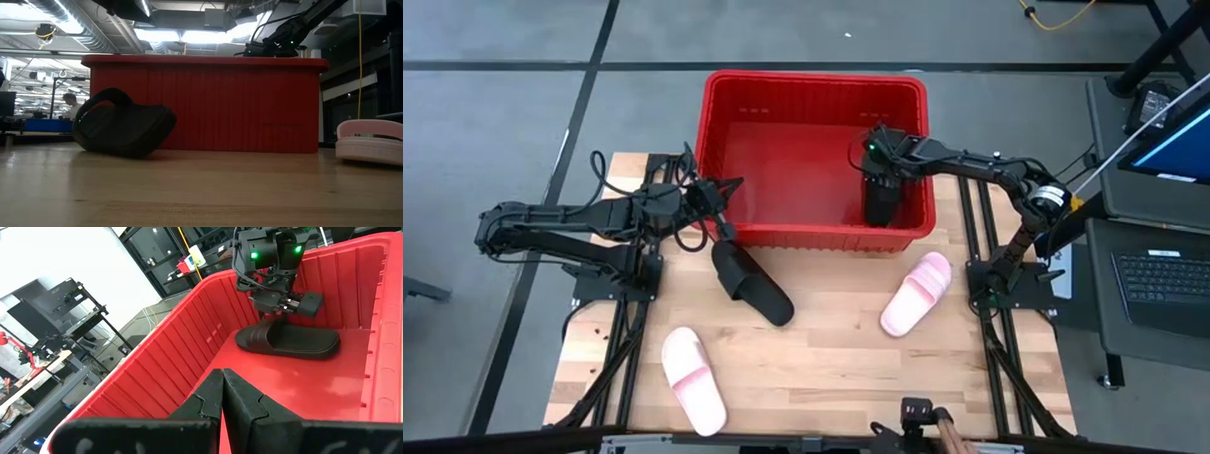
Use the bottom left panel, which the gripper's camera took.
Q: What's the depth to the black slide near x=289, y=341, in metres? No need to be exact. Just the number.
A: 0.51
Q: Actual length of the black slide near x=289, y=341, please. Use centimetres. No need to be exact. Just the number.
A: 26
